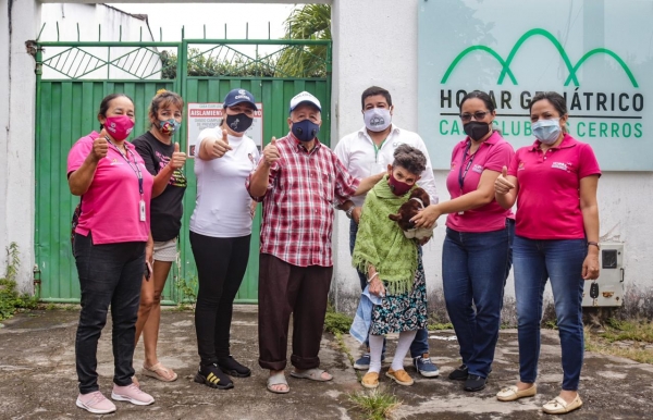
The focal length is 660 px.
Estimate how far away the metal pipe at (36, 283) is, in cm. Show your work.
Opposite edges: (37, 263), (37, 299)
Physical span ≈ 34.8 cm
Apparent span = 299 - 263 = 36 px
Depth = focal length × physical span / apparent span = 660 × 34.8 / 36 = 638.0 cm
